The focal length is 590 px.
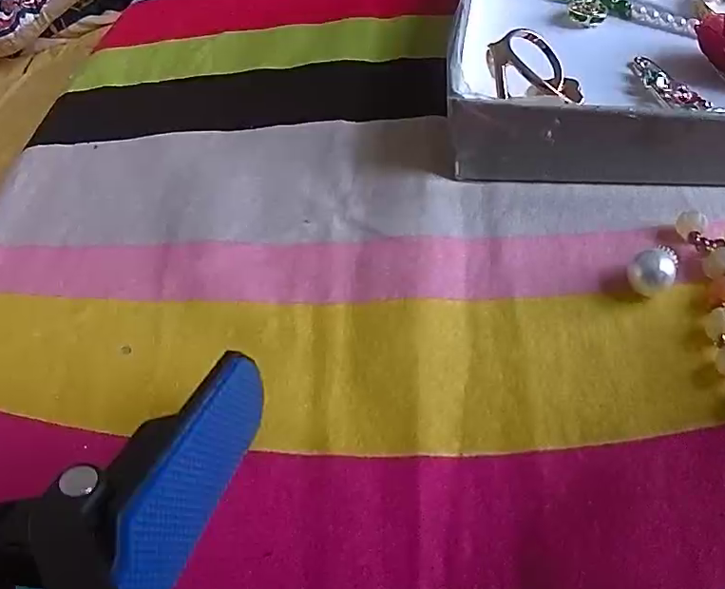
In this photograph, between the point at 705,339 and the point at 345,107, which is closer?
the point at 705,339

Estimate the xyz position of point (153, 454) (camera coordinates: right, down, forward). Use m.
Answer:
(-0.034, 0.026, 0.088)

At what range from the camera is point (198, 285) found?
7.14 inches

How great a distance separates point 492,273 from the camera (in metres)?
0.165

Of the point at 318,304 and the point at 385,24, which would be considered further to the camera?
the point at 385,24

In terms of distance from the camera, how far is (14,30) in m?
0.639

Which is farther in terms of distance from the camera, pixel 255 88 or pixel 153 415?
pixel 255 88

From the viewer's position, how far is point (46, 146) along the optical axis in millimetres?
249

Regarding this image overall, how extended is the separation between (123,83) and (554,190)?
22.2cm

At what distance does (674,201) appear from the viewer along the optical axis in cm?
16.9

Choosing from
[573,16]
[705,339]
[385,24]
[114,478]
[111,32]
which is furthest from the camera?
[111,32]

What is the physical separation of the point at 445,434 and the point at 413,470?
0.039 feet

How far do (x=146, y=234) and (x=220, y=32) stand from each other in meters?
0.147

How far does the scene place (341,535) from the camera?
0.425 feet

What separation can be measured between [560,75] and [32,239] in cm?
21.7

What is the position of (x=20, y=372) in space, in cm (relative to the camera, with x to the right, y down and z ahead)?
(-11.6, 3.0, 17.2)

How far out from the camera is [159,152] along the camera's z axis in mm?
228

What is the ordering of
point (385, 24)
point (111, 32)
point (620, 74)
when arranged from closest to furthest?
point (620, 74)
point (385, 24)
point (111, 32)

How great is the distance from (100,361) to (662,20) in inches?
10.85

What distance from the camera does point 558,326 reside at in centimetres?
15.1

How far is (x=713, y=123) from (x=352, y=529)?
0.152 metres

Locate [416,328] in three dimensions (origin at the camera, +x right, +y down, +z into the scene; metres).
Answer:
(0.014, 0.009, 0.159)

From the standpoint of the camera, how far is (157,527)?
8.1 cm
